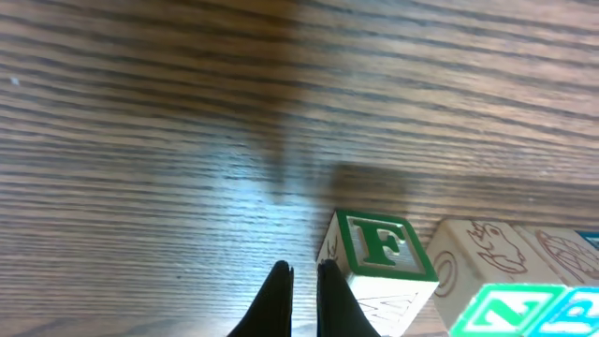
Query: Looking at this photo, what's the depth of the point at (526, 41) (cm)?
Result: 8.4 centimeters.
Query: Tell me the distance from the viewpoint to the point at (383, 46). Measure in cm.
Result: 8.3 centimeters.
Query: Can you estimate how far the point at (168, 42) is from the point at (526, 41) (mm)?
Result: 98 millimeters.
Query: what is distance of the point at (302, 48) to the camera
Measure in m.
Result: 0.082 meters.
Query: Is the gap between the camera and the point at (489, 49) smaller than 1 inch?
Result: No.
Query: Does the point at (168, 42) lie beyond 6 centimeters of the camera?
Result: Yes.
